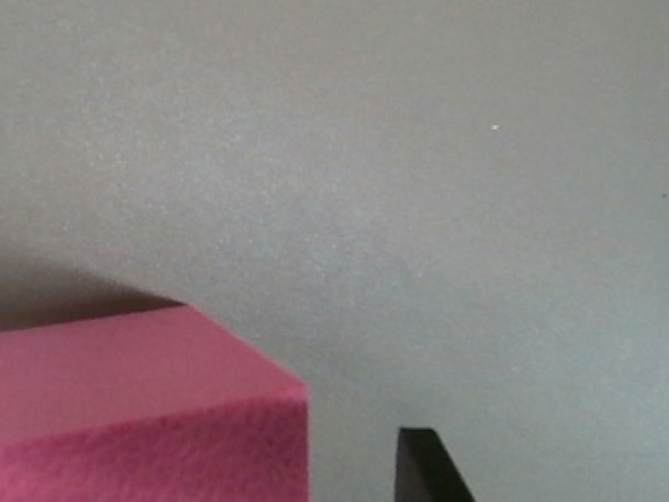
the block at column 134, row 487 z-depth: 5.0 inches
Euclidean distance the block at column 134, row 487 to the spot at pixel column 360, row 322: 3.9 inches
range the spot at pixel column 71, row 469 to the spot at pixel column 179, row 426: 0.7 inches
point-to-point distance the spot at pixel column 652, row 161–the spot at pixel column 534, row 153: 2.0 inches
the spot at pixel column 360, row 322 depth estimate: 8.5 inches
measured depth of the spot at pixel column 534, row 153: 9.3 inches
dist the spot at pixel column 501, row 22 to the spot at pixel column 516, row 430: 4.9 inches
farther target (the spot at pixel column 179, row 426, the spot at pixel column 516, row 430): the spot at pixel column 516, row 430
